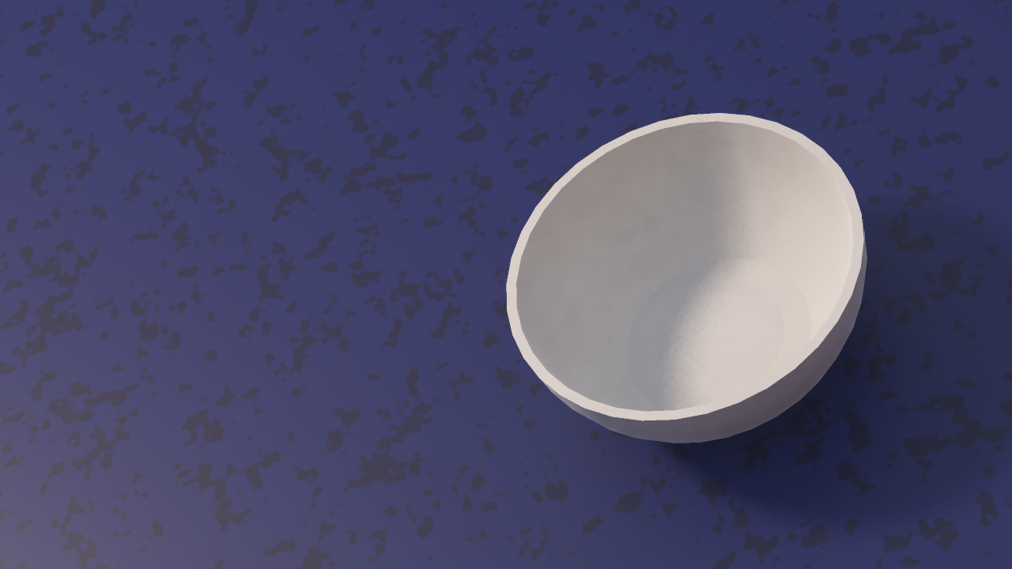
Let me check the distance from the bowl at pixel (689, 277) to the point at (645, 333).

Approximately 0.022 m.

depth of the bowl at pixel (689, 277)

Approximately 0.969 m.

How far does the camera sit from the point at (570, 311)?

Approximately 0.957 m.

